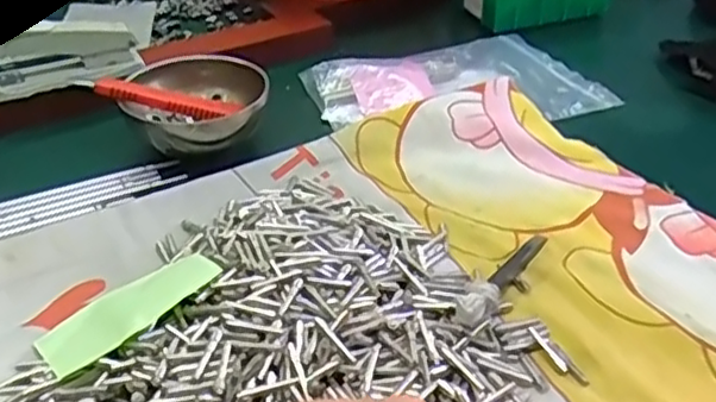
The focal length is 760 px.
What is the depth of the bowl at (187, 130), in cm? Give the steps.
Opposite edges: (115, 102), (269, 87)
True size ≈ 11.8 cm
Size in pixels = sqrt((269 - 115)^2 + (102 - 87)^2) = 155 px
Depth = focal length * true size / size in pixels = 760 * 11.8 / 155 = 57.9 cm
